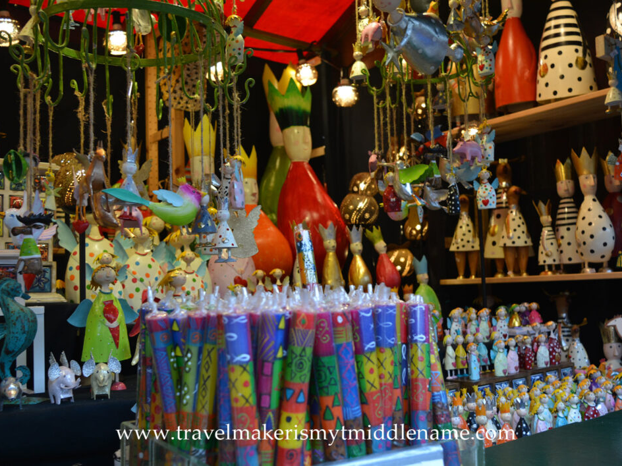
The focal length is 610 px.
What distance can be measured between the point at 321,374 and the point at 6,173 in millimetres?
1056

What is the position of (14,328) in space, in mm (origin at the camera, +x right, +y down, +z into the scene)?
(-896, 288, 1854)

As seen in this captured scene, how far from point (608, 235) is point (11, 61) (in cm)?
312

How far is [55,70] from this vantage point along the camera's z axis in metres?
3.49

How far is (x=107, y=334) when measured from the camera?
212 centimetres

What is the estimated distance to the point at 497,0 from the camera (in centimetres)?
312

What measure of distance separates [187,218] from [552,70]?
1.88 metres

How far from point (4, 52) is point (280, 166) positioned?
5.47 ft

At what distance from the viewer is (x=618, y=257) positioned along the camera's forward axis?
2.51 metres

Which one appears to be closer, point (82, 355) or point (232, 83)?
point (232, 83)

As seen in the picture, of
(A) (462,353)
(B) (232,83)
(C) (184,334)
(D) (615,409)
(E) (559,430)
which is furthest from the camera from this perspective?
(A) (462,353)

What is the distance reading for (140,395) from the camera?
91cm

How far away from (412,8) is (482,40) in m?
0.31

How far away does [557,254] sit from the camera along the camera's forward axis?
268 centimetres

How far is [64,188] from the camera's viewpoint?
2.15 meters

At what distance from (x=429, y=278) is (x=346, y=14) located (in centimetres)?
183

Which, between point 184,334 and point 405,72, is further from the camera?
point 405,72

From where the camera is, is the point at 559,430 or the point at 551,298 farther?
the point at 551,298

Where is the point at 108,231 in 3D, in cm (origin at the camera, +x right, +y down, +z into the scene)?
(-91, -1, 276)

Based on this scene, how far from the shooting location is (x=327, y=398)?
30.4 inches

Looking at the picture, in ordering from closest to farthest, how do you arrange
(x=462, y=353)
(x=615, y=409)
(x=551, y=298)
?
1. (x=615, y=409)
2. (x=462, y=353)
3. (x=551, y=298)

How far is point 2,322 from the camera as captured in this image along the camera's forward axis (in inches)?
79.7

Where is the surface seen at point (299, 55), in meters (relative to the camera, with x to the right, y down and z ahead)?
(-0.08, -1.19, 4.11)
